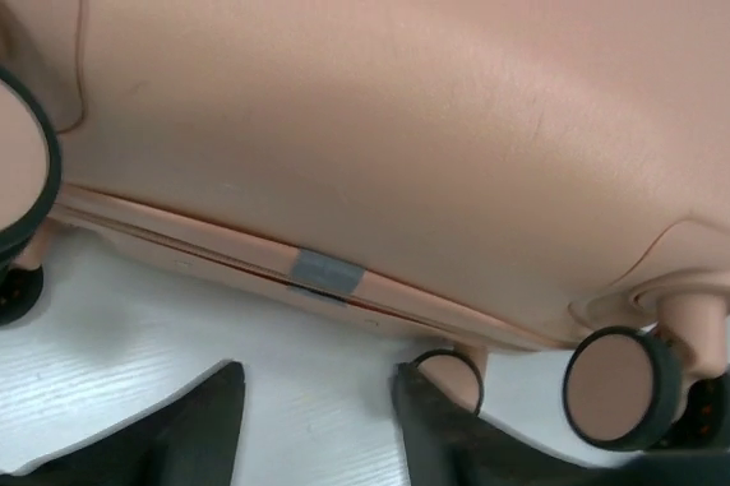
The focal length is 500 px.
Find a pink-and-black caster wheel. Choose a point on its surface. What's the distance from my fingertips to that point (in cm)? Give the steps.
Where the fingertips would meet: pixel (320, 367), depth ≈ 14.9 cm
Pink-and-black caster wheel: pixel (618, 389), depth ≈ 20.7 cm
Ahead = object depth - fingertip depth = 20.7 - 14.9 = 5.8 cm
Right of the fingertips ≈ 12.2 cm
Down from the fingertips ≈ 1.6 cm
Total distance = √(ahead² + right² + down²) = √(5.8² + 12.2² + 1.6²) = 13.6 cm
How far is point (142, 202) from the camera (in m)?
0.203
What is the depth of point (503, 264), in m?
0.202
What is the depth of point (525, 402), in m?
0.408
